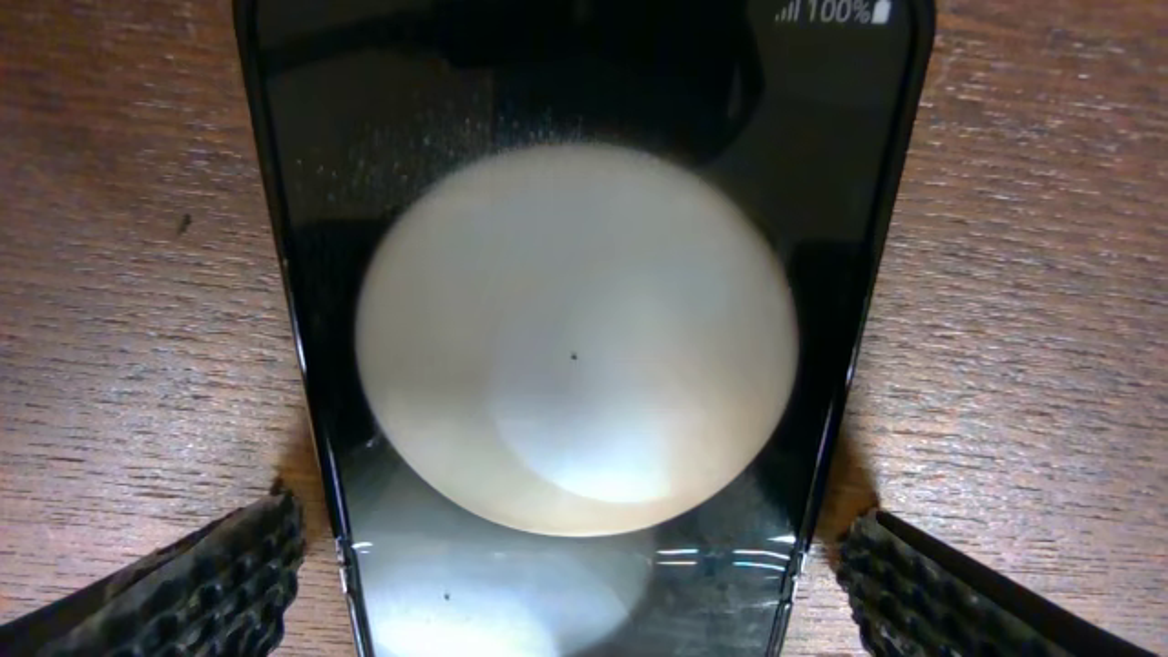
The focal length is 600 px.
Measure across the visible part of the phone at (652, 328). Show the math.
True size ~ 7.5 cm
Endpoints: (294, 328), (860, 328)
Size in pixels = 860 - 294 = 566 px
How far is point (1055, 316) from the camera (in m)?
0.082
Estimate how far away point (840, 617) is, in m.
0.105
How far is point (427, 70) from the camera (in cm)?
6.5
